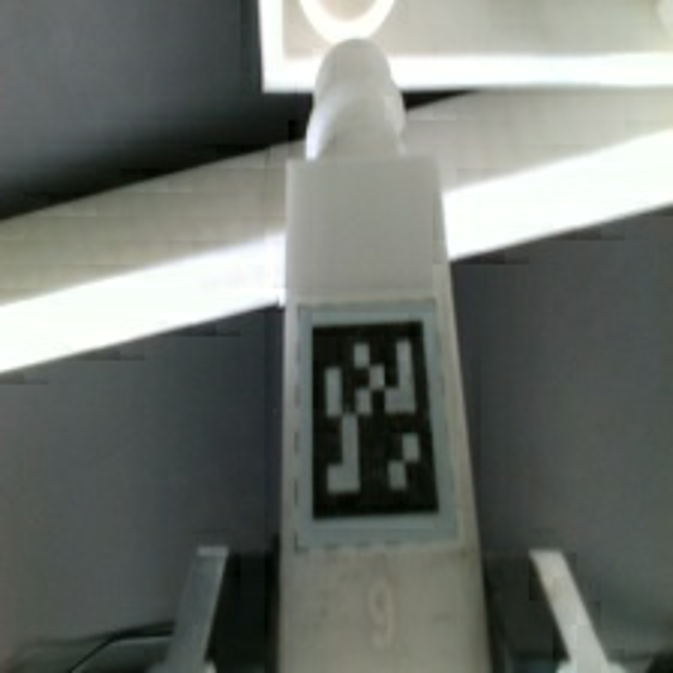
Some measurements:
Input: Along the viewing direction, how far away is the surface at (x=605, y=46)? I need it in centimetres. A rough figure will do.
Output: 15
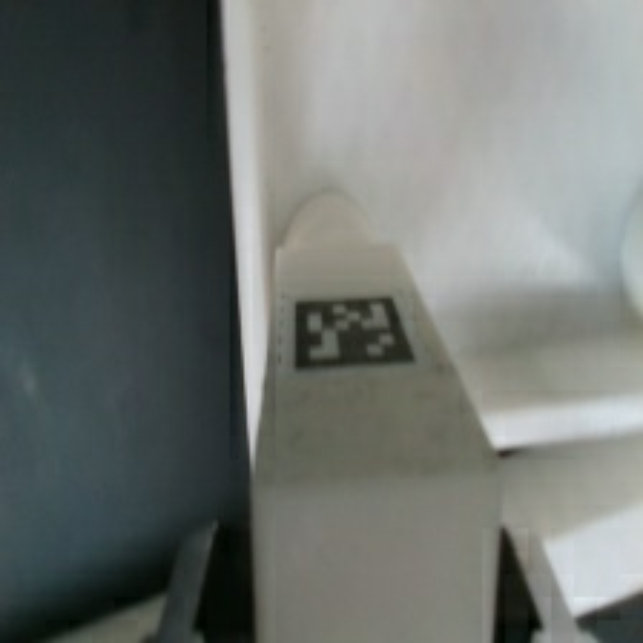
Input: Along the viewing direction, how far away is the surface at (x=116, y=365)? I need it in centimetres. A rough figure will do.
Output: 15
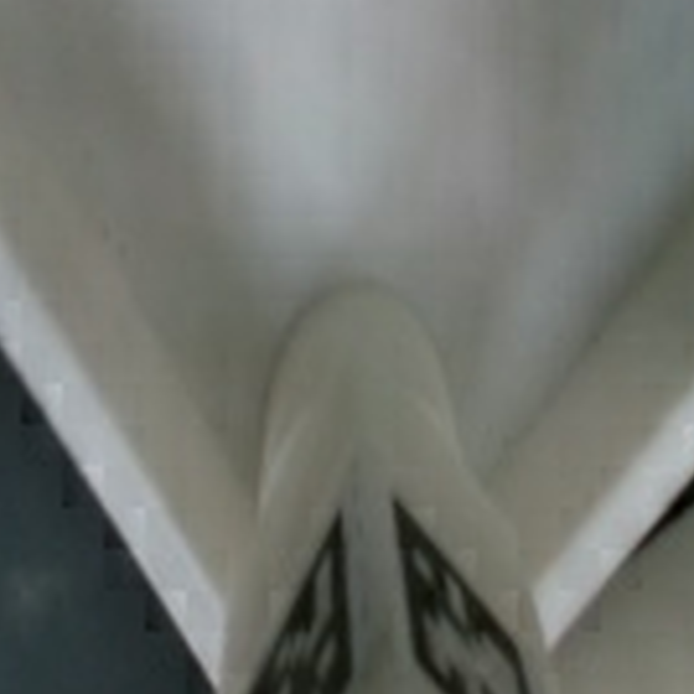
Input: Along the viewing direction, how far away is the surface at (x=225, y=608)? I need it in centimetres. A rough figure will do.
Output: 12
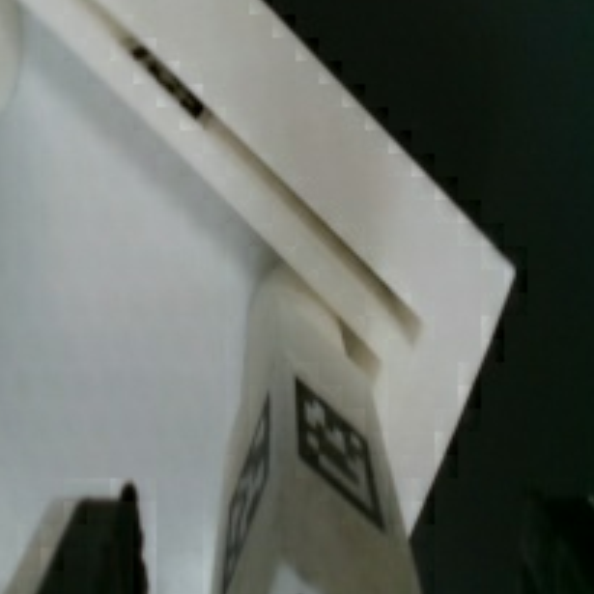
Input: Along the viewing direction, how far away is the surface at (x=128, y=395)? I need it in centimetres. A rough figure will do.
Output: 16
